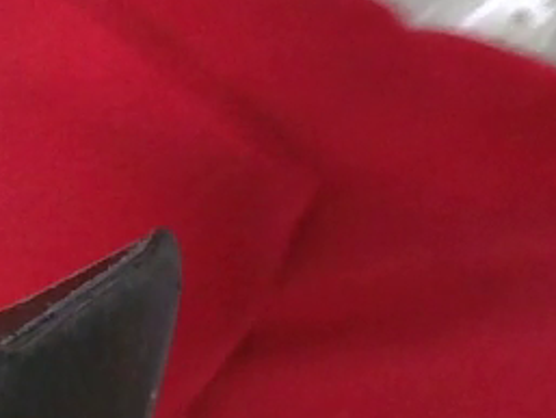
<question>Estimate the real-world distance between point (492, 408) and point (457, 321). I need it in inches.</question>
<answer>1.2 inches</answer>
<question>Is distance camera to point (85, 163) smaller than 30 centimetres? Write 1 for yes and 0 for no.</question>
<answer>1</answer>
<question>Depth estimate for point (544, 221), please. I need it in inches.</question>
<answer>8.2 inches</answer>
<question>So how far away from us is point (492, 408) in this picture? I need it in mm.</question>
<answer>226 millimetres</answer>
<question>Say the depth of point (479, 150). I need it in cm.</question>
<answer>20.2 centimetres</answer>
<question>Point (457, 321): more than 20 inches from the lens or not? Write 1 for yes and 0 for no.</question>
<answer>0</answer>
